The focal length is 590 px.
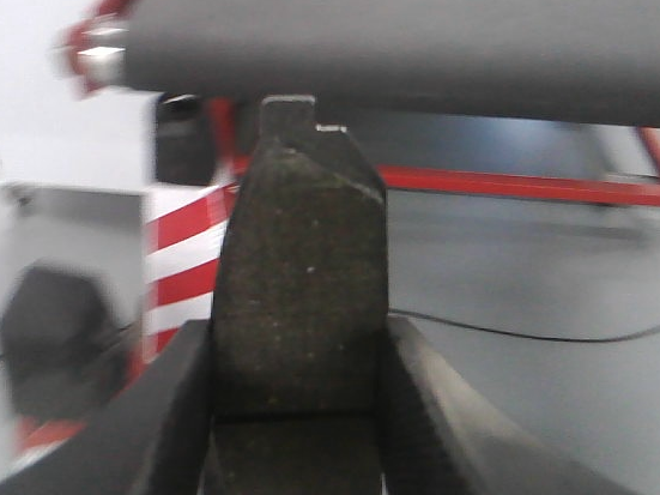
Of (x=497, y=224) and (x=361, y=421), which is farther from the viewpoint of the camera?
(x=497, y=224)

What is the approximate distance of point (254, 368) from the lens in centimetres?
11.9

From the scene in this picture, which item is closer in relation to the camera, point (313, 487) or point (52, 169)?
point (313, 487)

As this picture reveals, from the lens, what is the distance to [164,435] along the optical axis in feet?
0.269

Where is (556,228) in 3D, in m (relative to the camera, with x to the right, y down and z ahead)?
(0.621, -0.055, 1.670)

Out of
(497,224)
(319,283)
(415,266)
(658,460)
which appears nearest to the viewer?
(319,283)

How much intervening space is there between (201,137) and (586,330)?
102.1 cm

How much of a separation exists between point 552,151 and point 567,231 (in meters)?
0.356

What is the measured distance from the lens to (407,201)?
1725mm

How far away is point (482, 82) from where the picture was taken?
2.294 feet

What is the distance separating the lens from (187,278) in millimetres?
1024

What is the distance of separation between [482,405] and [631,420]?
4.390ft

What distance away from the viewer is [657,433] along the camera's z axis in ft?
4.070

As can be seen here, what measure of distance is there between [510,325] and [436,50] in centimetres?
87.4

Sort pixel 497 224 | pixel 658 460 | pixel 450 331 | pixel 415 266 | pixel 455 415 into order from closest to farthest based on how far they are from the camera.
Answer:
pixel 455 415
pixel 658 460
pixel 450 331
pixel 415 266
pixel 497 224

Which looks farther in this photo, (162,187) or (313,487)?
(162,187)

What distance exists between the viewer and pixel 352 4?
0.772m

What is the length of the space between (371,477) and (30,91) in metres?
1.433

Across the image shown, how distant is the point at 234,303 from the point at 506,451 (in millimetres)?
57

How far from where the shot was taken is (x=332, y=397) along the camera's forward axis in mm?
124

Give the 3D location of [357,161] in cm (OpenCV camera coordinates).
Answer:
(0.5, -1.7, 11.7)

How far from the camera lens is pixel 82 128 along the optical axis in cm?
137.8

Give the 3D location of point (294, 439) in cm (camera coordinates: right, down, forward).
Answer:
(-0.8, 4.1, 12.9)
